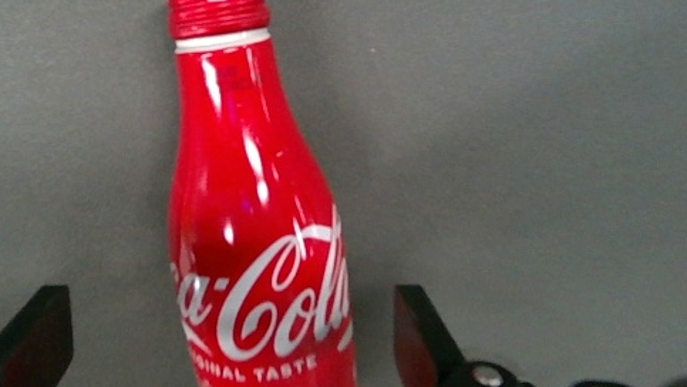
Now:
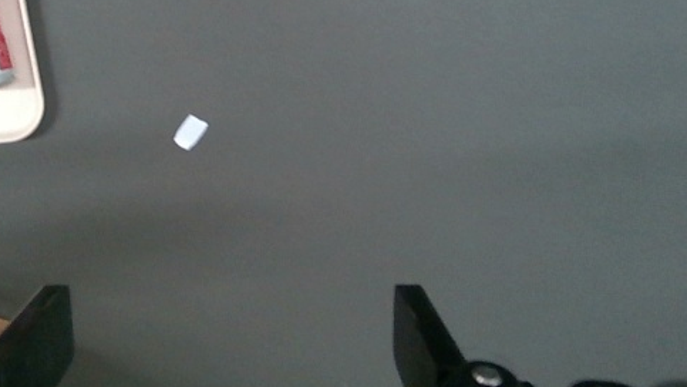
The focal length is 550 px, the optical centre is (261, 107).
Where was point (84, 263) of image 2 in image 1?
out of view
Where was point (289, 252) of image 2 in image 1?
out of view
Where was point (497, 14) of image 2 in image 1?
out of view
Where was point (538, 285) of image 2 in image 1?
out of view
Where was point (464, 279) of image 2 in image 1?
out of view
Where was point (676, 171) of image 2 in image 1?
out of view
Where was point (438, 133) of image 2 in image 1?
out of view
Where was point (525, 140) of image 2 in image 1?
out of view
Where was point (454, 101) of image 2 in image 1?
out of view
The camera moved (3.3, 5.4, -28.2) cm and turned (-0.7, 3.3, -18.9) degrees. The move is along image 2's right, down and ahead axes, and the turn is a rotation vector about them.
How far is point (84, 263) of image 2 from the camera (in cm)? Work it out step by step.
Match in image 1: out of view, so can't triangulate
Depth: about 50.2 cm
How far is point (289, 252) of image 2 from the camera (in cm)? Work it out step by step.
Match in image 1: out of view, so can't triangulate
Depth: about 50.4 cm
